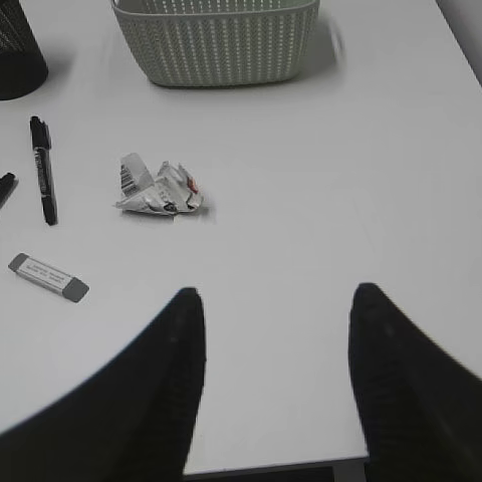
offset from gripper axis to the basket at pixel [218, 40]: left: 5 cm, up: 4 cm
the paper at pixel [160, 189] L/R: left
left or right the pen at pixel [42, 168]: left
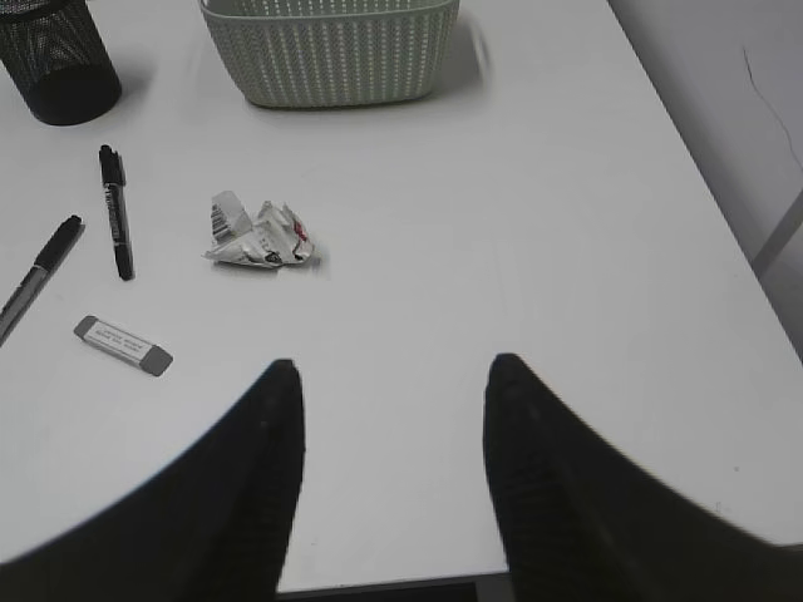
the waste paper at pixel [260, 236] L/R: left
